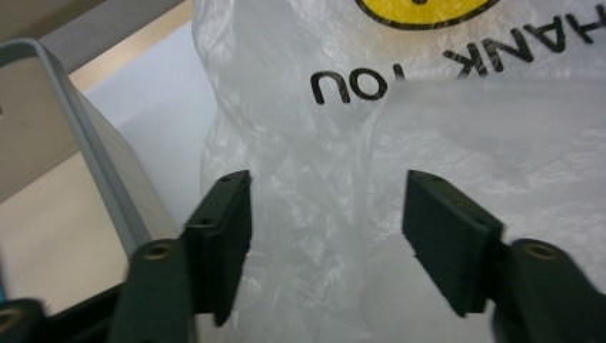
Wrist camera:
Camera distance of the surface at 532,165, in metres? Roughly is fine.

0.18 m

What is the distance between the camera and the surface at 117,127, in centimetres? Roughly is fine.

27 cm

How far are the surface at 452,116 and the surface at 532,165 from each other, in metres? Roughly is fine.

0.05 m

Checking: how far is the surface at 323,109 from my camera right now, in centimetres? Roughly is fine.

23 cm

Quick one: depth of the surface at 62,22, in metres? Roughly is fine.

1.23 m

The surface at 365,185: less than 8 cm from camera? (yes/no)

No

